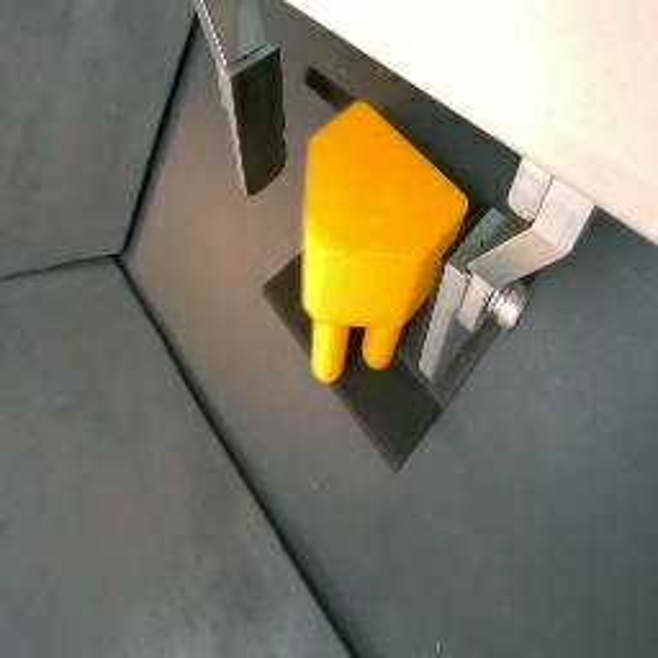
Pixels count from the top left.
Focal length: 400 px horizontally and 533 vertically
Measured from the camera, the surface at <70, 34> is 31.2 cm away.
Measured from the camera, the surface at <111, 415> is 34.3 cm away.
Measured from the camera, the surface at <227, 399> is 33.8 cm away.
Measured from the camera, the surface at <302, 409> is 29.8 cm away.
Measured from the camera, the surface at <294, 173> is 28.5 cm away.
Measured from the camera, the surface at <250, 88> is 14.2 cm away.
